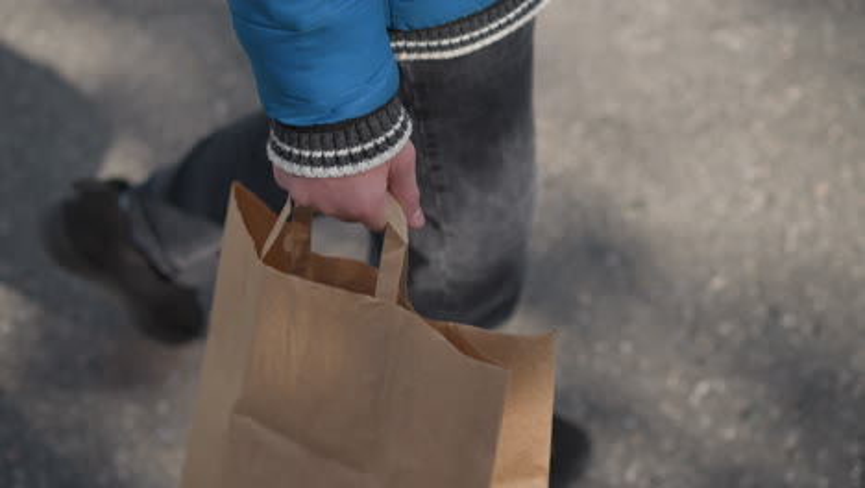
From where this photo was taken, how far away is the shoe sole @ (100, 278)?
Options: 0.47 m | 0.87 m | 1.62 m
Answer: 1.62 m
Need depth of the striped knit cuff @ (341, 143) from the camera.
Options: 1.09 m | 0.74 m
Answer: 1.09 m
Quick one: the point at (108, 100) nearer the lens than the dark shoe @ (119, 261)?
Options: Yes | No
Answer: No
